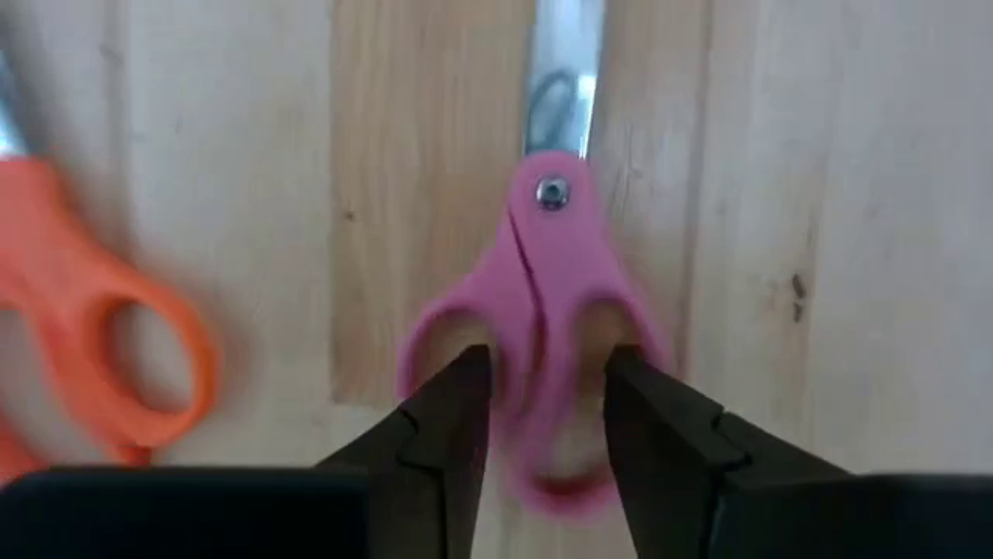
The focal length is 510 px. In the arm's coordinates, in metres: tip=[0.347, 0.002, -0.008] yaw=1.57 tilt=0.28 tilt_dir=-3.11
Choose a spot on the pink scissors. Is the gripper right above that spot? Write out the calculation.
Pink scissors: at (550, 270)
Where the gripper would land: (545, 368)
Error right in the picture ≈ 0.001 m
Error up in the picture ≈ 0.021 m
Picture right, in the arm's axes = (cos(yaw), sin(yaw)) = (cos(1.57), sin(1.57)) = (0.001, 1.000)
Picture up, in the arm's axes = (-sin(yaw), cos(yaw)) = (-1.000, 0.001)
Move = error right · picture right + error up · picture up = 0.001 · (0.001, 1.000) + 0.021 · (-1.000, 0.001) = (-0.021, 0.001) m
Target = tip + move = (0.347, 0.002) + (-0.021, 0.001) = (0.326, 0.003) m
Distance to move = √((-0.021)² + 0.001²) = 0.021 m
Lined up (within 0.02 m)? 0.021 ≥ 0.02, so no
